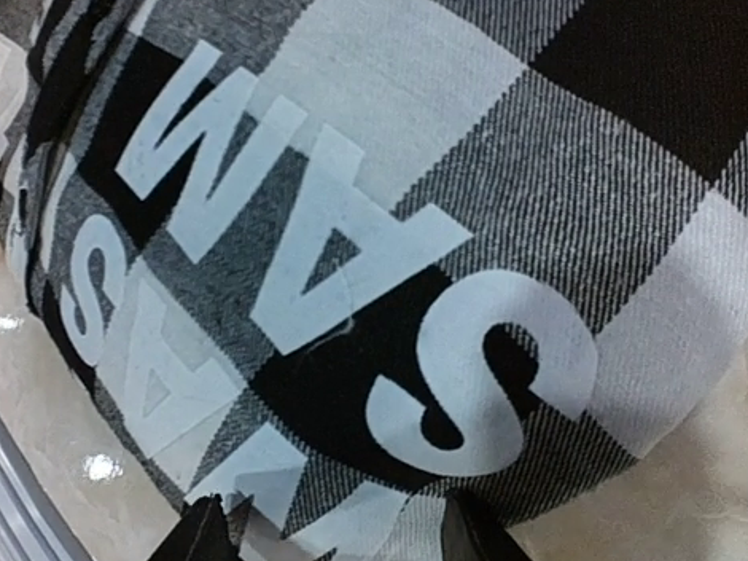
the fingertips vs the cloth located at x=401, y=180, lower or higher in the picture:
lower
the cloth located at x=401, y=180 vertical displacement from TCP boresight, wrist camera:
5.9 cm up
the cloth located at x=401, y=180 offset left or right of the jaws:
1.1 cm right
